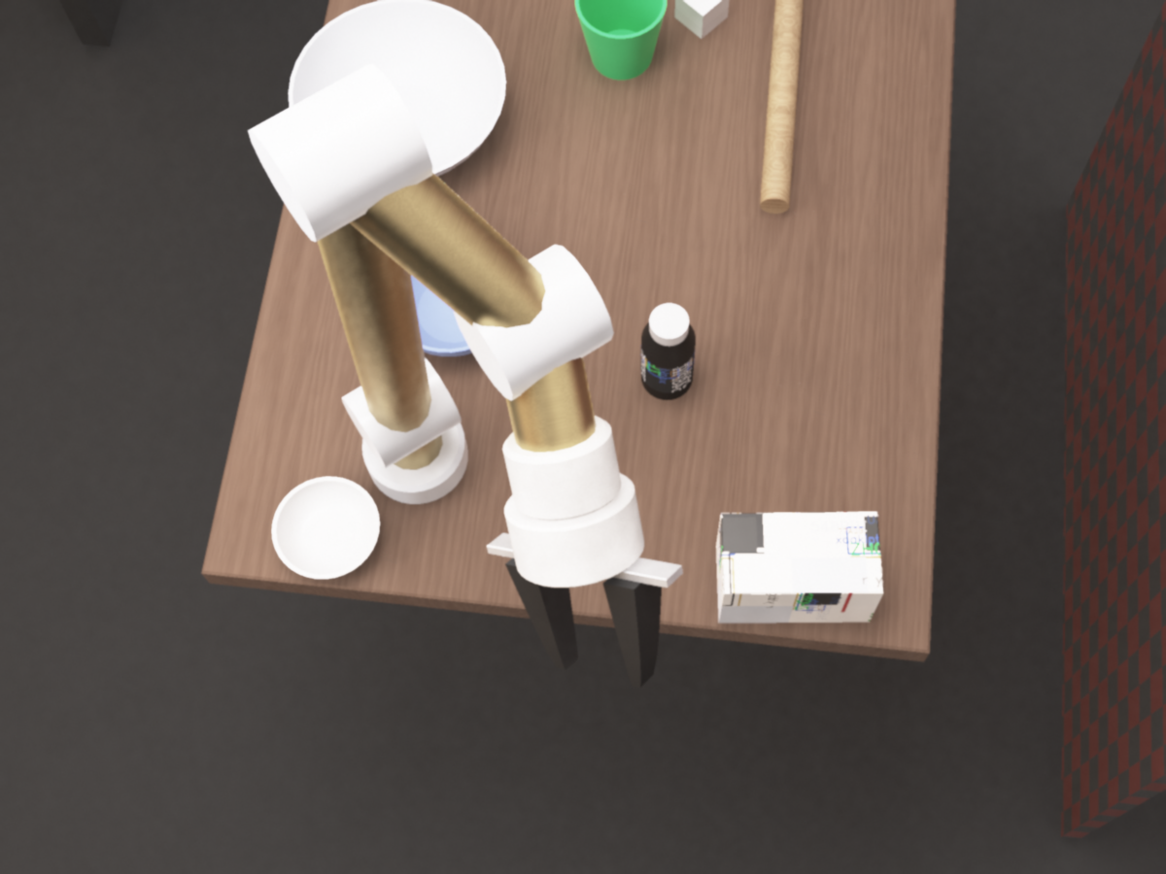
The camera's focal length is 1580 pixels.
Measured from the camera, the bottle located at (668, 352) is 122.4 cm away.
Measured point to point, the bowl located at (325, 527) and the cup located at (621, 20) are 53.3 cm apart.
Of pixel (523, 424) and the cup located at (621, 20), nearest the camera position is pixel (523, 424).
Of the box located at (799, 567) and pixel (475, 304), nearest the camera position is pixel (475, 304).
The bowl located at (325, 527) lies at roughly 126.1 cm from the camera.
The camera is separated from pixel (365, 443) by 125.5 cm.
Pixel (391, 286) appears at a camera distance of 90.0 cm.
